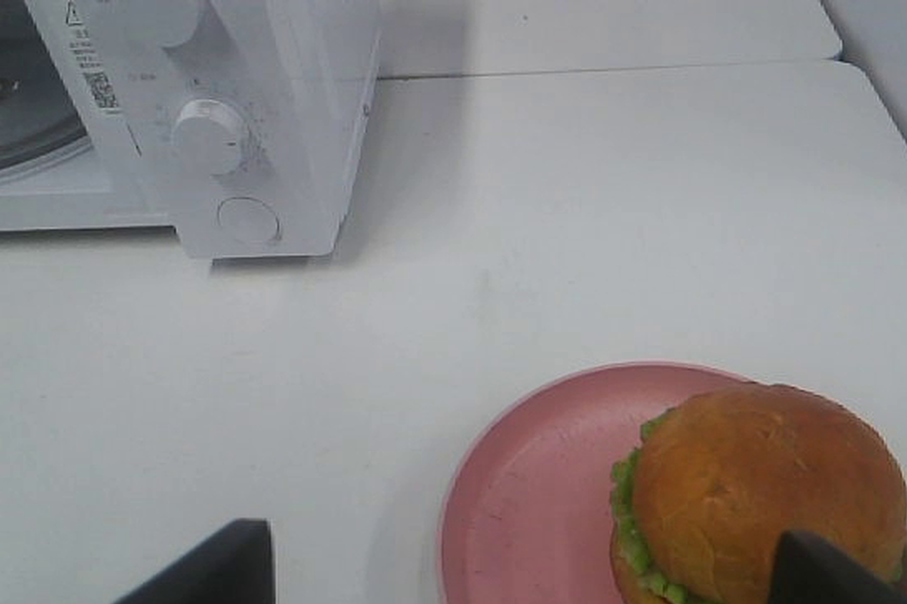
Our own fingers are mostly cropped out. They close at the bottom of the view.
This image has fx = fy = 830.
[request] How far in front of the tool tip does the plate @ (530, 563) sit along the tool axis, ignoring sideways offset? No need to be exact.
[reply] 22 cm
